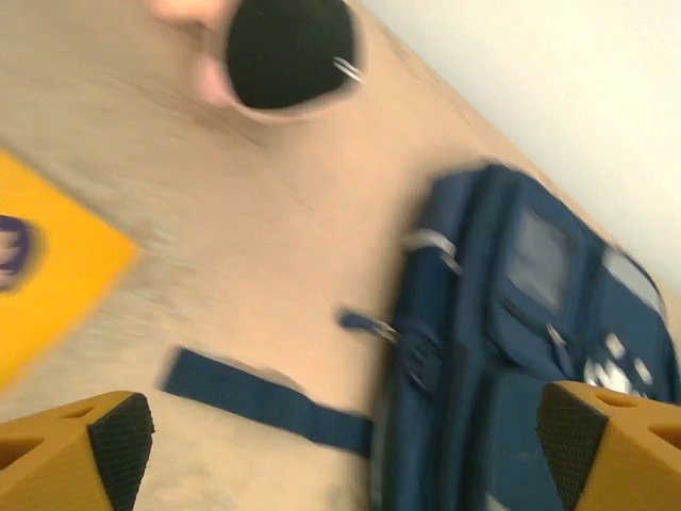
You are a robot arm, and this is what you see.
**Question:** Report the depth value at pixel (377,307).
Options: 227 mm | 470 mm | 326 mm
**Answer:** 326 mm

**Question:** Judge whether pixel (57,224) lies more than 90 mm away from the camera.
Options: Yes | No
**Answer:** Yes

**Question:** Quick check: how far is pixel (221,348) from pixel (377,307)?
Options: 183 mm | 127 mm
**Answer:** 127 mm

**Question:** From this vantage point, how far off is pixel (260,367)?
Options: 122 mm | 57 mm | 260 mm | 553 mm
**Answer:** 260 mm

